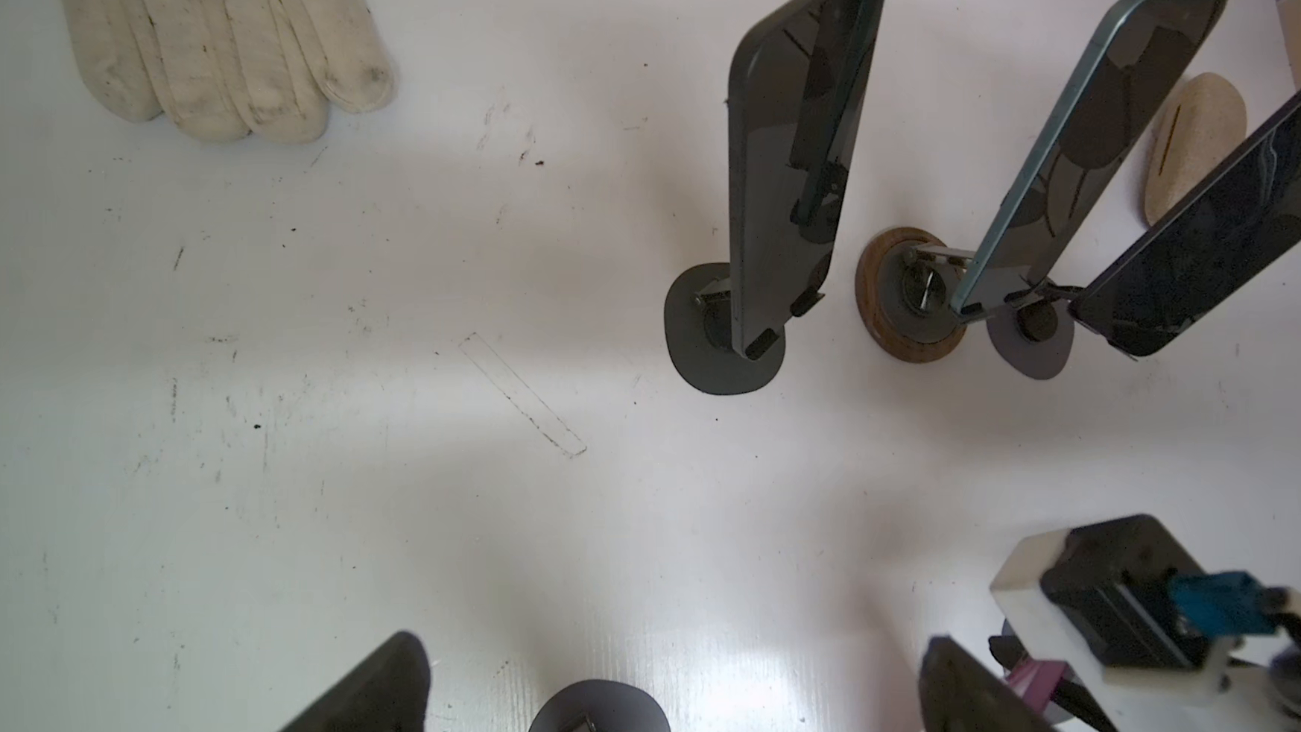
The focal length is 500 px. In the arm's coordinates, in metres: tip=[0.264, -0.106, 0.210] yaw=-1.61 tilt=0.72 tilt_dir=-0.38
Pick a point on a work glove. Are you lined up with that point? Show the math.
Work glove: at (217, 52)
Where the gripper would land if lowered straight down: (574, 551)
Offset right in the picture ≈ -0.191 m
Offset up in the picture ≈ 0.238 m
Picture right, in the arm's axes = (cos(yaw), sin(yaw)) = (cos(-1.61), sin(-1.61)) = (-0.039, -0.999)
Picture up, in the arm's axes = (-sin(yaw), cos(yaw)) = (0.999, -0.039)
Move = offset right × picture right + offset up × picture up = -0.191 × (-0.039, -0.999) + 0.238 × (0.999, -0.039) = (0.245, 0.182) m
Goal = tip + move = (0.264, -0.106) + (0.245, 0.182) = (0.509, 0.076) m
Distance to move = √(0.245² + 0.182²) = 0.305 m
Lined up (within 0.02 m)? 0.305 ≥ 0.02, so no
